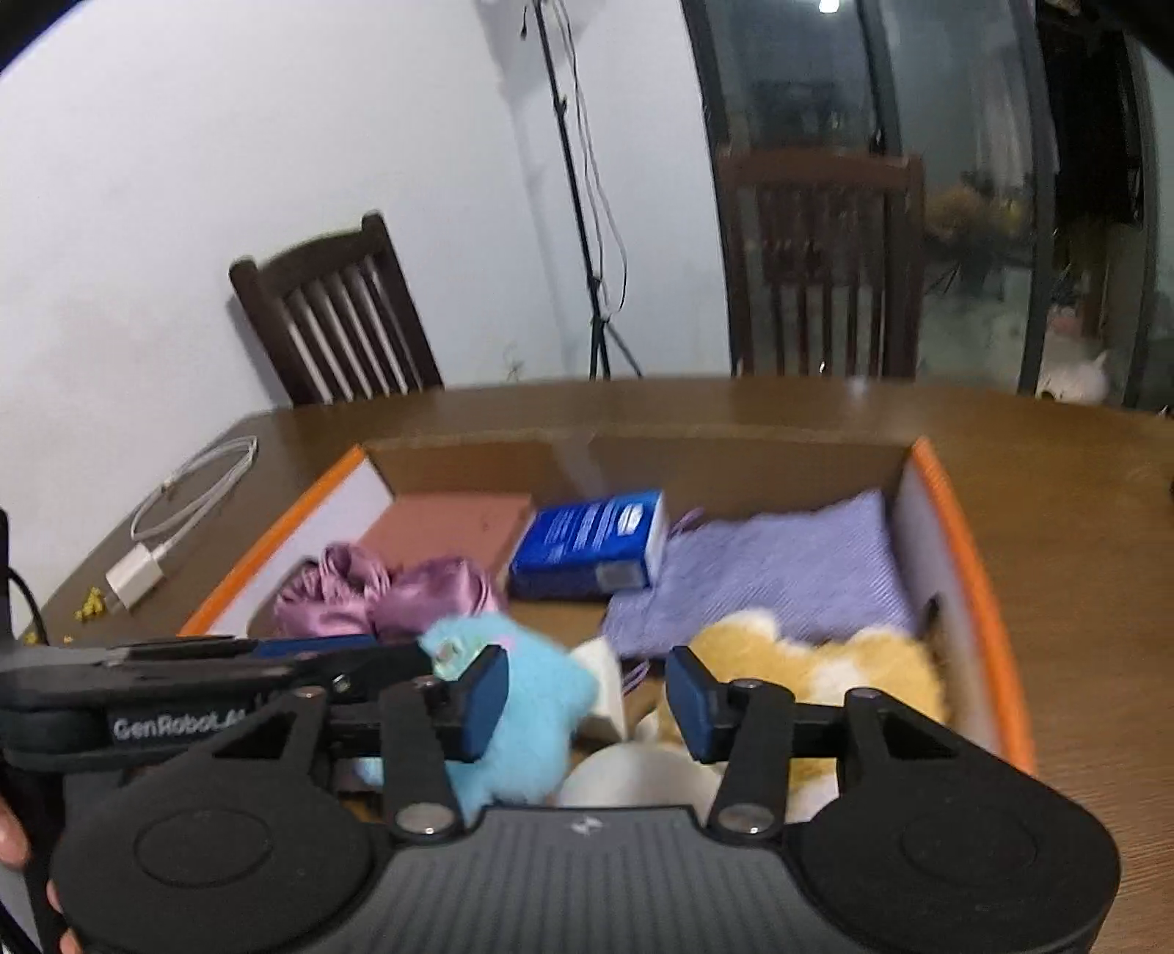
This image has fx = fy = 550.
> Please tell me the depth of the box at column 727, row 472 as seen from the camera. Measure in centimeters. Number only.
27.3
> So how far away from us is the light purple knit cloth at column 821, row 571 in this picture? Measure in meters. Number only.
0.216
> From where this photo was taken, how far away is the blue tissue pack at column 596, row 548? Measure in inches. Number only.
10.4
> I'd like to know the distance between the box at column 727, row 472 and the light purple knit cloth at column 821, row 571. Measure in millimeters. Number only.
79
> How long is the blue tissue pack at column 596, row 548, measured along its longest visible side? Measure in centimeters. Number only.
8.0
